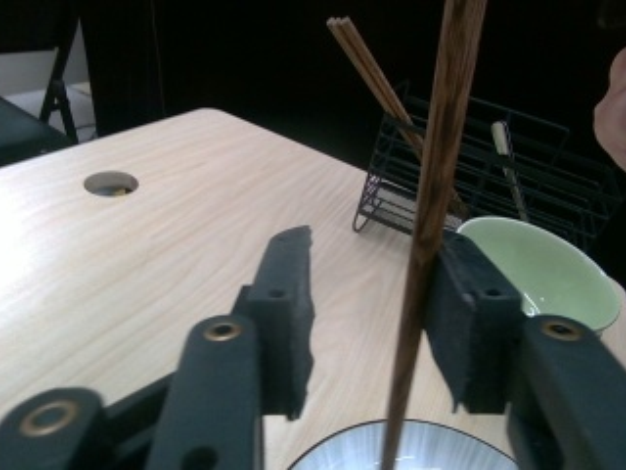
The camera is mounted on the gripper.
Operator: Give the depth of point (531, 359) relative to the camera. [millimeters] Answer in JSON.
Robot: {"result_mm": 66}
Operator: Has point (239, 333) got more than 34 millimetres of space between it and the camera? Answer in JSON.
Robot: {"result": true}
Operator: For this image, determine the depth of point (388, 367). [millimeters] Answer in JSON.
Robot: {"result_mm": 311}
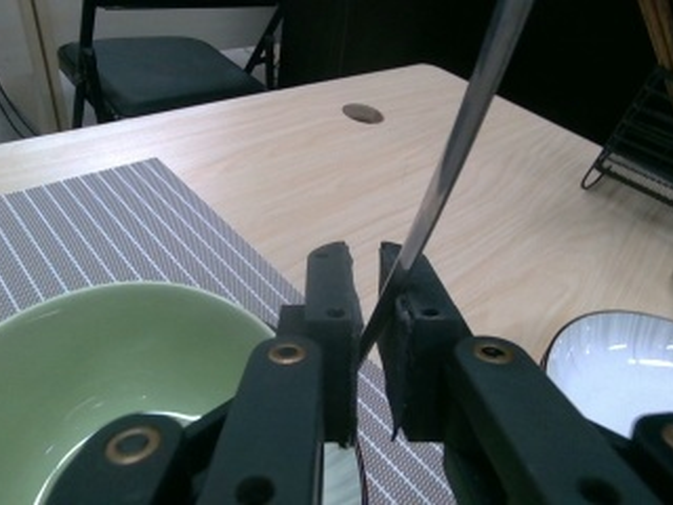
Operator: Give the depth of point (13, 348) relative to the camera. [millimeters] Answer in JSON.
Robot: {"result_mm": 155}
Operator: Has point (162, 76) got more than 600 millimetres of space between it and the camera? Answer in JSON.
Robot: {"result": true}
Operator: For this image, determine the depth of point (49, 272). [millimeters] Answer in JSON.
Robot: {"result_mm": 266}
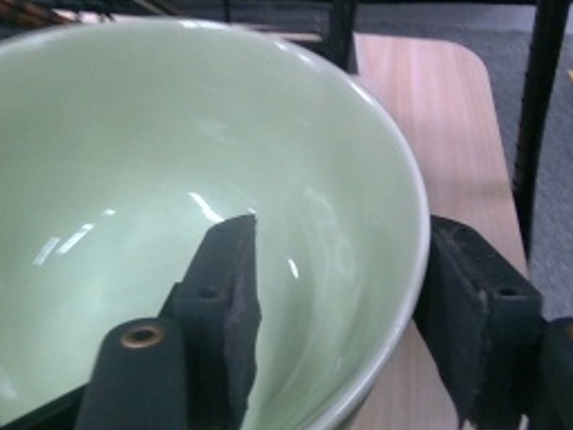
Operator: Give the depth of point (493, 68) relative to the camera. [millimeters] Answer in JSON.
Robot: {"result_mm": 1264}
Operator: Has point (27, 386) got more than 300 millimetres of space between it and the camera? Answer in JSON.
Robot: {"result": false}
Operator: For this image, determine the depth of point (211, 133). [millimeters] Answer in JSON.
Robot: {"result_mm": 172}
